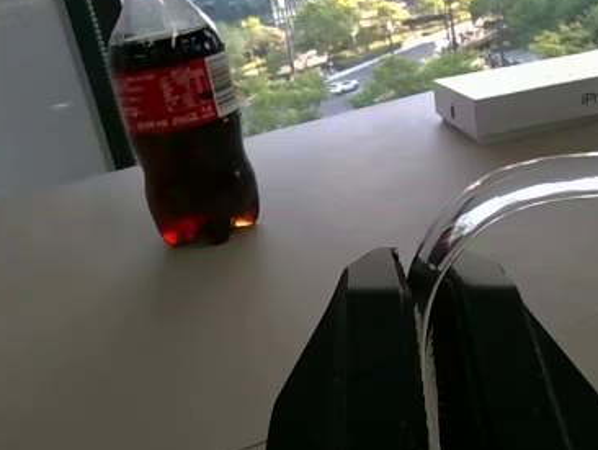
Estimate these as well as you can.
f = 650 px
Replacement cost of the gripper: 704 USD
Could you tell me how far apart pixel (378, 337) and the white box seen at (592, 89) really are (centimetres)? Number only.
=> 41.3
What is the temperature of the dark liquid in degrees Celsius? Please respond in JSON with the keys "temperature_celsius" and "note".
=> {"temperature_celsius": null, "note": "The temperature of the liquid cannot be determined from a photo."}
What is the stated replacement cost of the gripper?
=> 704 USD
Compare pixel (595, 112) with pixel (479, 213): which one is closer to the camera?
=> pixel (479, 213)
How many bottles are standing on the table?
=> There is one bottle on the table.
which one is more distant pixel (414, 105) or the white box seen at (592, 89)
=> pixel (414, 105)
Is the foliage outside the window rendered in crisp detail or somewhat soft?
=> Somewhat soft
Estimate the camera's range to pixel (66, 61). Answer in centimetres. Number only.
=> 71.6
